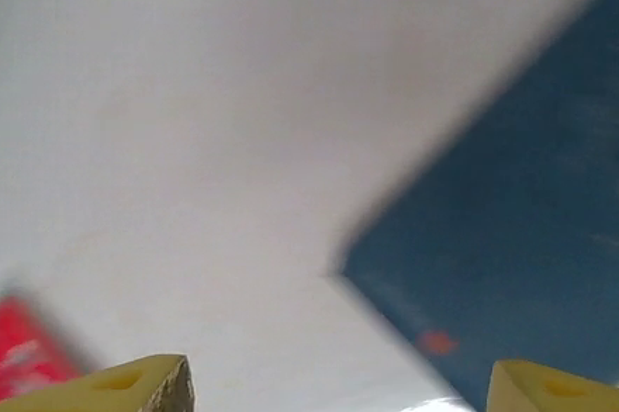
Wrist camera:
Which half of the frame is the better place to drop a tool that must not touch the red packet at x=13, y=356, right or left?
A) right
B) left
A
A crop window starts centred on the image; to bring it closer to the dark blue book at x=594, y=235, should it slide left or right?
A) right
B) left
A
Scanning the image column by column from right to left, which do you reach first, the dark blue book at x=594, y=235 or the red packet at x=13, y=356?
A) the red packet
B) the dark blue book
B
